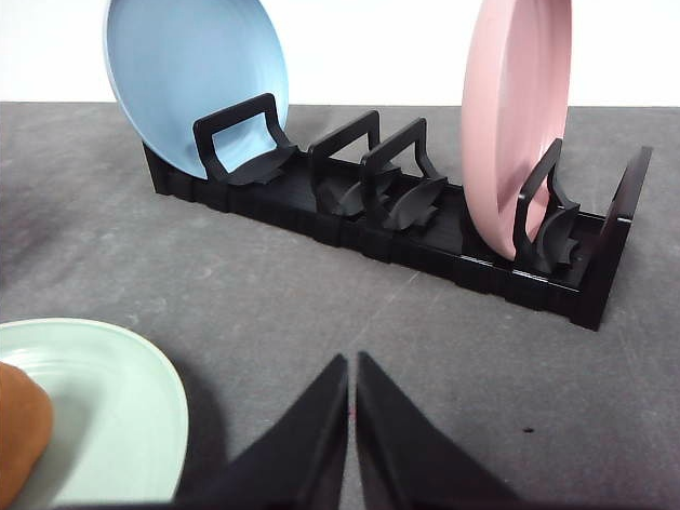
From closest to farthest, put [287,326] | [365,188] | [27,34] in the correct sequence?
[287,326] < [365,188] < [27,34]

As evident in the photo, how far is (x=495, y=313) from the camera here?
1.039ft

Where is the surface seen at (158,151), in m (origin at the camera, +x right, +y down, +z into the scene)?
(-0.150, -0.086, 0.410)

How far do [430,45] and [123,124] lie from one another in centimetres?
42.0

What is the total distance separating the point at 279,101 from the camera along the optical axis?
20.38 inches

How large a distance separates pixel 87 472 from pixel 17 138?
54.4 cm

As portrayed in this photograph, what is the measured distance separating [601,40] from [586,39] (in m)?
0.019

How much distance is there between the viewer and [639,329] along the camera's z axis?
0.300 m

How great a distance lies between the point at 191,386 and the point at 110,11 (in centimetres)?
28.8

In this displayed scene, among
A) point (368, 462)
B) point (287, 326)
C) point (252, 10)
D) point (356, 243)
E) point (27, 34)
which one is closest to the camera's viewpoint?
point (368, 462)

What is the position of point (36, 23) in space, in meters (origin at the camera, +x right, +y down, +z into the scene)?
(-0.430, -0.329, 0.699)

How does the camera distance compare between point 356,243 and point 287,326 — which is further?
point 356,243

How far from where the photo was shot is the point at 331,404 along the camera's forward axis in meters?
0.096

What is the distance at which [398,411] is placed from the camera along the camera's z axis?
93 mm

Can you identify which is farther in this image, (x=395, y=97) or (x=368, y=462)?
(x=395, y=97)

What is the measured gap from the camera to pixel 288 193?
18.04 inches

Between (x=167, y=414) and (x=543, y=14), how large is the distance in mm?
357

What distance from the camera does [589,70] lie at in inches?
25.00

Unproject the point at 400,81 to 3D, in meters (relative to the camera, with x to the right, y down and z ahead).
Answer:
(0.084, -0.241, 0.678)

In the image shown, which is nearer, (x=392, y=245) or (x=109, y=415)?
(x=109, y=415)

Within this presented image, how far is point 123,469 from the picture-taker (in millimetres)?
229

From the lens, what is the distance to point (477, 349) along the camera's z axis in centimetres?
29.1

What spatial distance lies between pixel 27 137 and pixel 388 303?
0.548 m
